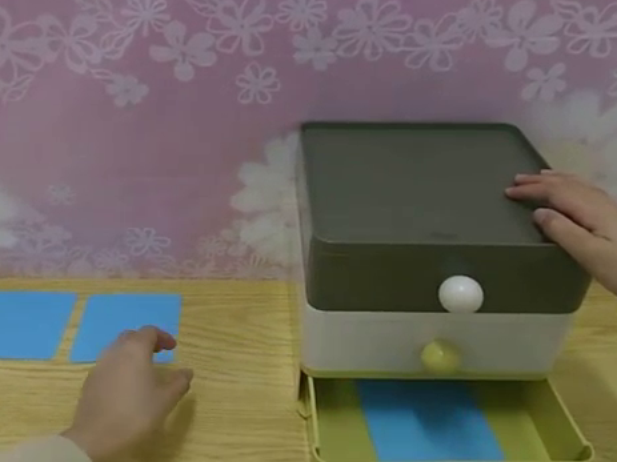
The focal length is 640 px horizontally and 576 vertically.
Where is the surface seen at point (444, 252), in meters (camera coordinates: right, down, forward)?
(0.091, 0.016, 0.444)

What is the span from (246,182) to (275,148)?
0.166 feet

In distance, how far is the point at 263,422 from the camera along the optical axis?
1.802 ft

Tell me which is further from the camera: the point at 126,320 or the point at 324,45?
the point at 126,320

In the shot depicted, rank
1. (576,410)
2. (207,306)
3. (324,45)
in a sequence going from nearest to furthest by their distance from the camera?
(324,45)
(576,410)
(207,306)

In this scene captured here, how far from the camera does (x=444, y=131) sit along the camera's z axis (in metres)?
0.608

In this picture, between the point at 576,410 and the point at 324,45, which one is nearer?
the point at 324,45

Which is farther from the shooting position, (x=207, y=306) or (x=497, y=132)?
(x=207, y=306)

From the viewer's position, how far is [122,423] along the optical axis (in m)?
0.425

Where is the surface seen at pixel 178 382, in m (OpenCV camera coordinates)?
(-0.101, 0.129, 0.493)

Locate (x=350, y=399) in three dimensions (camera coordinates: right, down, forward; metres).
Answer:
(0.034, 0.160, 0.565)

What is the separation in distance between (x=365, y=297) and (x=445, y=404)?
0.177m

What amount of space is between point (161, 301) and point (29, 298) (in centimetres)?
14.0

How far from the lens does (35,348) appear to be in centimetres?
59.7

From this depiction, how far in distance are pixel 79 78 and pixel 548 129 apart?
42.7 centimetres

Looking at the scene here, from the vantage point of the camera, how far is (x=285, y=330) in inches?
25.39

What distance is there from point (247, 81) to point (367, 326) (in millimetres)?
247

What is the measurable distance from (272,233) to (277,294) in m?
0.076

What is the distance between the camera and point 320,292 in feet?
1.527

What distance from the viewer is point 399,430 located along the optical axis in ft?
1.785

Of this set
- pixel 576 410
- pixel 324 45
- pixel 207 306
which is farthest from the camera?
pixel 207 306

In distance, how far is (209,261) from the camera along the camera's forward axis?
0.689 metres

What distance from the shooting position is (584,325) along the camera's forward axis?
679 mm
